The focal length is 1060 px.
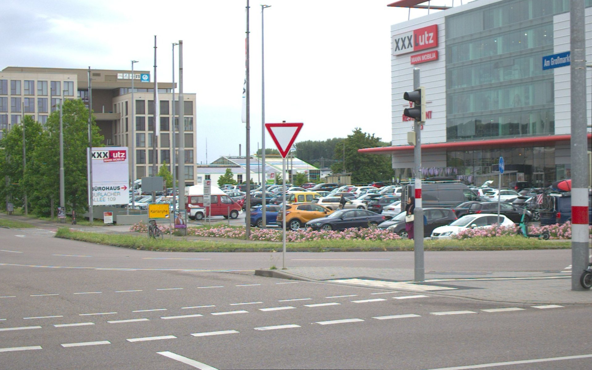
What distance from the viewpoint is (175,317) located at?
13815mm

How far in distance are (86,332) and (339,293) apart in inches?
201

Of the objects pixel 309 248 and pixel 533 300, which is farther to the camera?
pixel 309 248

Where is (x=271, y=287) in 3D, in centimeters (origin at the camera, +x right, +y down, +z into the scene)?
(-39, 184, 1847)

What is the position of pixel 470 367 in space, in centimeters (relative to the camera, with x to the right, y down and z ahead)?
(150, 156, 893)

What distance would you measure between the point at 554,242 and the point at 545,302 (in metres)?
17.5

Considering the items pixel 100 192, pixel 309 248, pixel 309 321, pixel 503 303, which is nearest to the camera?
pixel 309 321

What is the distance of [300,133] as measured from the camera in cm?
2158

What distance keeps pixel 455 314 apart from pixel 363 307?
146 cm

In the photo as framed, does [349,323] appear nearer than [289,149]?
Yes

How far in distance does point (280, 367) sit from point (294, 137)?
12538 mm

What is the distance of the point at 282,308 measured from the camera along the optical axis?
46.7 ft

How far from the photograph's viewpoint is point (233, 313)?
550 inches

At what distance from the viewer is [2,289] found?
20.2 metres

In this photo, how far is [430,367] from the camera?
904 cm

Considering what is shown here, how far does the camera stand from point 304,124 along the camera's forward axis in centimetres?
2154

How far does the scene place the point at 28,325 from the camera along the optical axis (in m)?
13.5

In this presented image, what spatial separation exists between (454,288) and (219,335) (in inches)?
227

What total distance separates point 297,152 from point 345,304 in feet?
23.8

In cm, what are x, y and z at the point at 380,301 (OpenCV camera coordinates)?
(121, 167, 1482)

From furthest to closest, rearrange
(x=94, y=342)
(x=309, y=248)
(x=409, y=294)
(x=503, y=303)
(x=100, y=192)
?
(x=100, y=192)
(x=309, y=248)
(x=409, y=294)
(x=503, y=303)
(x=94, y=342)

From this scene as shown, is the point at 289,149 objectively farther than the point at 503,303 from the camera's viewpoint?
Yes

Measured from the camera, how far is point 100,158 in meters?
77.7
